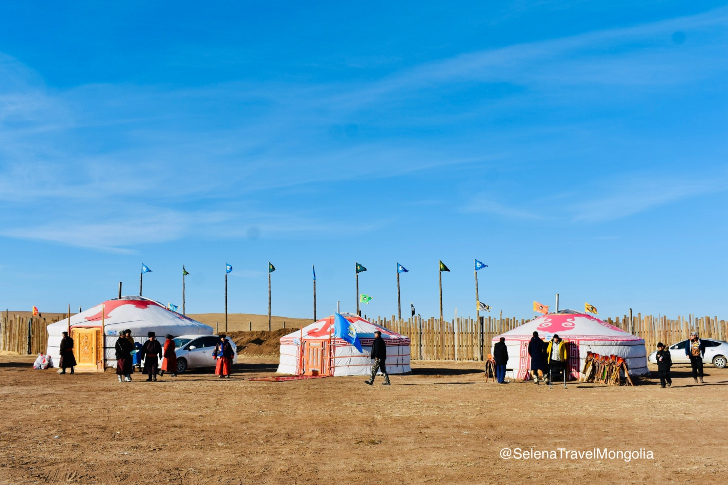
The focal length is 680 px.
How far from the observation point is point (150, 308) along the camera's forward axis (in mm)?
27438

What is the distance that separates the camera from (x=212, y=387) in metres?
18.3

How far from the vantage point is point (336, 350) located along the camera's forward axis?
22.7 m

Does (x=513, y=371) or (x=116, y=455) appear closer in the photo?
(x=116, y=455)

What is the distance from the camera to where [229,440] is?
9.75 metres

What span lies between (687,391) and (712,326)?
13593mm

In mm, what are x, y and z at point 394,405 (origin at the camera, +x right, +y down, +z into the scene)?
(622, 3341, 13789)

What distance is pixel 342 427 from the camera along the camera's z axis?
35.8 ft

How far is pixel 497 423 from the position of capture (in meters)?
11.2

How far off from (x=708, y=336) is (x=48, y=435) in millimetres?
26613

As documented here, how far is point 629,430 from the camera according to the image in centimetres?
1040

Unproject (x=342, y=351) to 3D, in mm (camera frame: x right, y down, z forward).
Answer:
(-732, 3678, 22719)

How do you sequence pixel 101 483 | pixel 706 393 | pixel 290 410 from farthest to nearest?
1. pixel 706 393
2. pixel 290 410
3. pixel 101 483

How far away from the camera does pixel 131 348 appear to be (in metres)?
20.2

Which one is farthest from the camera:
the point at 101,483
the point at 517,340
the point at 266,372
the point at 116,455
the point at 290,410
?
the point at 266,372

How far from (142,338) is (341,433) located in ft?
56.2

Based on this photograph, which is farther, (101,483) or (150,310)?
(150,310)

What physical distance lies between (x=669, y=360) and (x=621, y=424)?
7.93 metres

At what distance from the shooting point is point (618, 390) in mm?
17547

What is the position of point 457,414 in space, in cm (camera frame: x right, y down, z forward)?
(173, 315, 1240)

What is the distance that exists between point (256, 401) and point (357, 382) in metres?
5.81

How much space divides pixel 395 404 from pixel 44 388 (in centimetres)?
1034

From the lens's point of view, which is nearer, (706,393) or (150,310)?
(706,393)
